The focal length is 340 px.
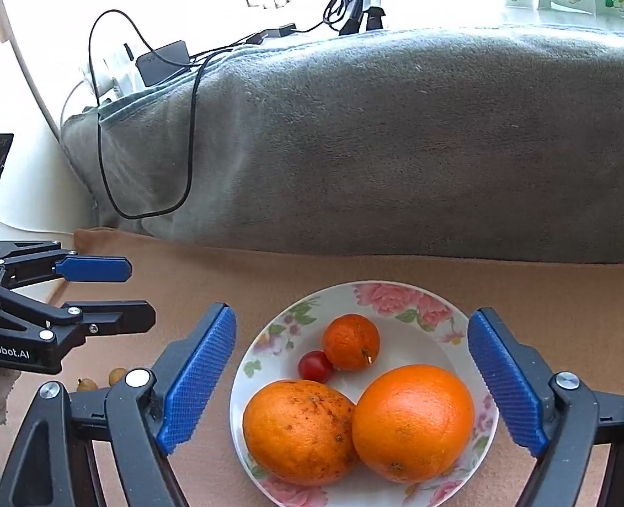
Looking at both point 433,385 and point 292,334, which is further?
point 292,334

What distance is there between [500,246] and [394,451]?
174mm

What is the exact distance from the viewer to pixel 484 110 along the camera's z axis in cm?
15.7

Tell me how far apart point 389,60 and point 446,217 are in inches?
4.55

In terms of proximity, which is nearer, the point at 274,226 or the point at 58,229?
the point at 274,226

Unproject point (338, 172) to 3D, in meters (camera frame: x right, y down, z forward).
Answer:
(0.017, -0.054, 0.222)

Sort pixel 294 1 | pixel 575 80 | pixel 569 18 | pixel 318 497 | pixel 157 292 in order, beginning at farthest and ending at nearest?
pixel 294 1
pixel 157 292
pixel 569 18
pixel 318 497
pixel 575 80

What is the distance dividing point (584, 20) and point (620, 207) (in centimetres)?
20.1

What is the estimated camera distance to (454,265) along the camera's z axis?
10.18 inches

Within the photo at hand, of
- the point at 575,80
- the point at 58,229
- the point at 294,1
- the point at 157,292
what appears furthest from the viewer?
the point at 294,1

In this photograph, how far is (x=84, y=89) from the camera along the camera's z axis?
1.266ft

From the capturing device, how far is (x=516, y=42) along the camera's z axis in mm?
129

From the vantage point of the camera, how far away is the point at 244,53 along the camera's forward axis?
21.5 centimetres

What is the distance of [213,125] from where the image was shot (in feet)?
0.81

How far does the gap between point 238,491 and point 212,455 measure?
0.04 m

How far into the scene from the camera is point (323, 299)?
26.2cm

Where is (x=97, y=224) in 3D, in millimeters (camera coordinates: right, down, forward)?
(-350, -38, 473)

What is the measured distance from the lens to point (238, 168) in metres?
0.25

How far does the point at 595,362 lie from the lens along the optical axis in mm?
168

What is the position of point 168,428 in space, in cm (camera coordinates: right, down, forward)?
(-3.4, 4.1, 6.7)

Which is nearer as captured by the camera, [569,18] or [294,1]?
[569,18]

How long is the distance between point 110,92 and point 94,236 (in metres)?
0.25

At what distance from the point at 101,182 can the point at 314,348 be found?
1.285ft
